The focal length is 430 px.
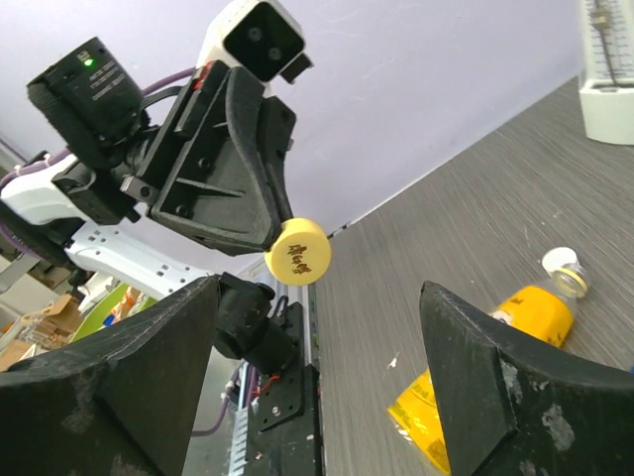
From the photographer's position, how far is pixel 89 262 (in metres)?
0.540

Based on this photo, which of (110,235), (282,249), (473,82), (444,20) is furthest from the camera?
(473,82)

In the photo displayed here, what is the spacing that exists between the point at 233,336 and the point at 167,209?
0.305 m

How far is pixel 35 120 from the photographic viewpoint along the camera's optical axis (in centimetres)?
70.5

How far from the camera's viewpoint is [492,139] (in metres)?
0.653

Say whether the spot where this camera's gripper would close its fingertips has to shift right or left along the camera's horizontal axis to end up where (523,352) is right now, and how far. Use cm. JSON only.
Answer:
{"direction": "right", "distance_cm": 4.0}

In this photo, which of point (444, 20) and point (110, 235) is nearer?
point (110, 235)

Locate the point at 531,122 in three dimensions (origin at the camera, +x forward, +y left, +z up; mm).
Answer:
(621, -315, 170)

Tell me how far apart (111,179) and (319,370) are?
1.107 ft

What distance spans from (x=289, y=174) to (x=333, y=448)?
47.6 cm

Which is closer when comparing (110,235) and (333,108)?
(110,235)

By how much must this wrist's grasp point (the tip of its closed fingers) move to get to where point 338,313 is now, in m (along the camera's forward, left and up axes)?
(0.450, -0.030, -0.089)

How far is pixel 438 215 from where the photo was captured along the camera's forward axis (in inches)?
23.92

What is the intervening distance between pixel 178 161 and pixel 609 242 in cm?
39.8

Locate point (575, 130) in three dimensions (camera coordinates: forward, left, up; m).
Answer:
(0.548, -0.337, 0.140)

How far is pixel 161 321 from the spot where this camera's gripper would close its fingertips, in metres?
0.061

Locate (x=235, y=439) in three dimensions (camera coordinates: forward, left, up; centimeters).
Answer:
(54.4, 10.4, -25.6)

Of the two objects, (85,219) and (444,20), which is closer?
(85,219)

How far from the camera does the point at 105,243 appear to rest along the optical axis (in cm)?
54.2

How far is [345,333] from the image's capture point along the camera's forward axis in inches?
22.03

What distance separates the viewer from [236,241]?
20.6 cm

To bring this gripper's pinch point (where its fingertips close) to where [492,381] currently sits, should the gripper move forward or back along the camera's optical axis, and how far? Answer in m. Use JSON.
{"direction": "back", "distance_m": 0.068}

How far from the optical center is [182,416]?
0.114m

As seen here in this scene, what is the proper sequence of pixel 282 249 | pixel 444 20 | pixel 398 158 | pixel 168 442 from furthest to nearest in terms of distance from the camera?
pixel 398 158 → pixel 444 20 → pixel 282 249 → pixel 168 442

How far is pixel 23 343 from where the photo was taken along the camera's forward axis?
3.006 m

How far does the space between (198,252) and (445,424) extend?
774mm

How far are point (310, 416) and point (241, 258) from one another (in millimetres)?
418
